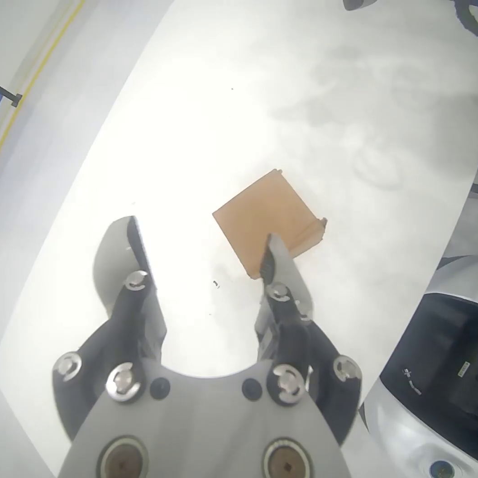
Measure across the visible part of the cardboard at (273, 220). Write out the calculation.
Real size ~ 8.1 cm
Endpoints: (232, 248), (303, 201)
Size in the image = sqrt((303 - 232)**2 + (248 - 201)**2) = 85 px
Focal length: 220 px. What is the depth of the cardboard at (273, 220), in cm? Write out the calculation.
Depth = focal length * real size / size in the image = 220 * 8.1 / 85 = 21.0 cm
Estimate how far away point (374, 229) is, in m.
0.245
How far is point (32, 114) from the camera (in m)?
1.992
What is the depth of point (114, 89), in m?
1.559
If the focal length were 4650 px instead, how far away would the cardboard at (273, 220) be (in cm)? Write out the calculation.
Depth = focal length * real size / size in the image = 4650 * 8.1 / 85 = 443.1 cm
